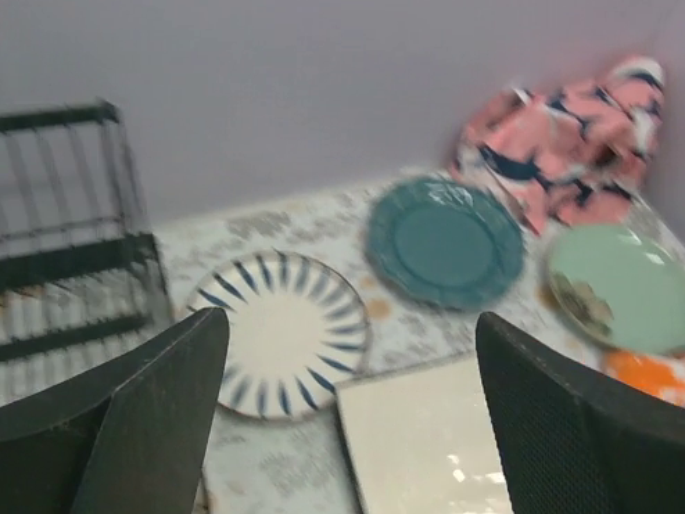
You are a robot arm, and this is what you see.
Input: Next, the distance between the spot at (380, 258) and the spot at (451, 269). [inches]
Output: 3.6 in
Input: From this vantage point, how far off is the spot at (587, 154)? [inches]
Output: 27.7 in
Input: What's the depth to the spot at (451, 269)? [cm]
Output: 67.1 cm
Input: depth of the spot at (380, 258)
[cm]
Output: 65.5 cm
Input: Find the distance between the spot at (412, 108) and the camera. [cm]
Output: 70.3 cm
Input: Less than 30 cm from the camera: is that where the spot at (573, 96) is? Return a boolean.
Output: false
